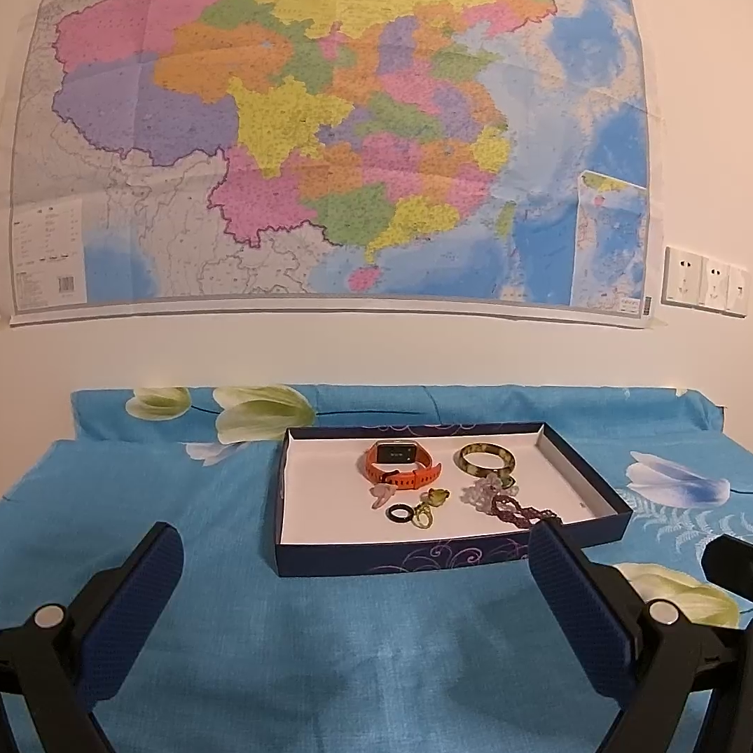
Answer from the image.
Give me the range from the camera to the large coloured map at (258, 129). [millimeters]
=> 416 millimeters
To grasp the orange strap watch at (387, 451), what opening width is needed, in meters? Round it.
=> 0.08 meters
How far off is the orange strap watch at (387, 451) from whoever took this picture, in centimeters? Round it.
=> 44 centimeters
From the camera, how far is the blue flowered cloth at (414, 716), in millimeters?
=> 186 millimeters
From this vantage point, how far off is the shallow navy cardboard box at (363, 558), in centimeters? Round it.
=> 29 centimeters
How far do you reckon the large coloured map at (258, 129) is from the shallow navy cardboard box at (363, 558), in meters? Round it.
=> 0.46 meters
